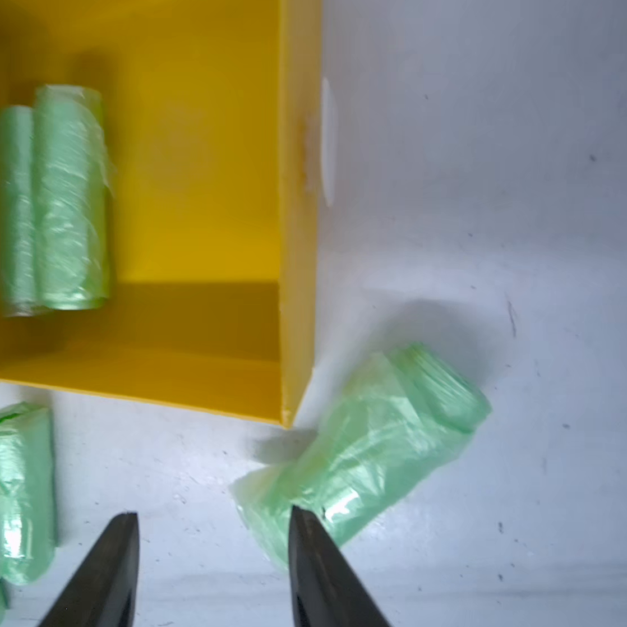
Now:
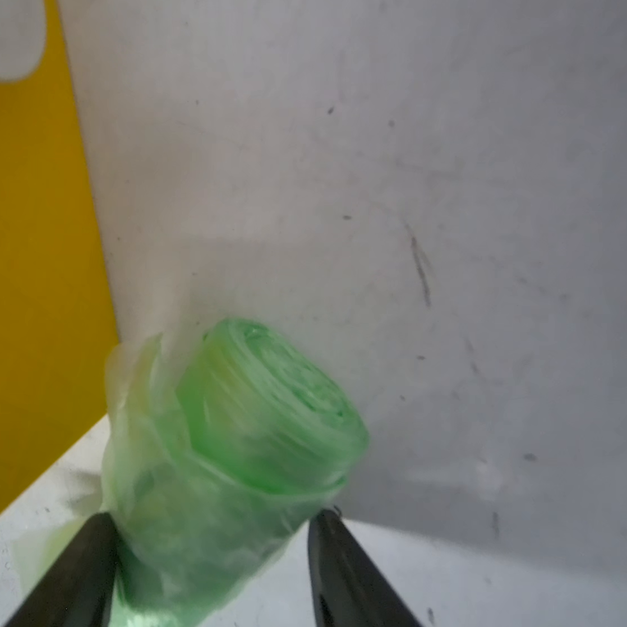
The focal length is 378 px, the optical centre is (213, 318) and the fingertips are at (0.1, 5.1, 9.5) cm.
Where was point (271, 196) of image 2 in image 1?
[430, 271]
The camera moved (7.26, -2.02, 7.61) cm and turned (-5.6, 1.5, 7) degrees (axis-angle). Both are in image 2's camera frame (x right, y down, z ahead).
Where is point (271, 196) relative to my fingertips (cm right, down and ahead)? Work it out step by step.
Same point in image 1: (430, 271)
Lens distortion: small
With the camera's turn undone = (430, 271) rotated by (5.6, -1.5, -7) degrees = (412, 208)
Parallax in x = 412 - 271 = 141 px
Pixels from centre = 412 - 213 = 199 px
Depth = (focal length * move right - pixels from centre * move ahead) / parallax = (378 * 7.26 - 199 * 7.61) / 141 = (2744.28 - 1514.39) / 141 = 1229.89 / 141 = 8.7 cm
Right of the camera ~ 1.4 cm
Down from the camera ~ -2.6 cm
From the fingertips = (right, down, depth) - fingertips = (1.4, -2.6, 8.7) - (0.1, 5.1, 9.5) = (1.3, -7.7, -0.8) cm
Between the fingers? no
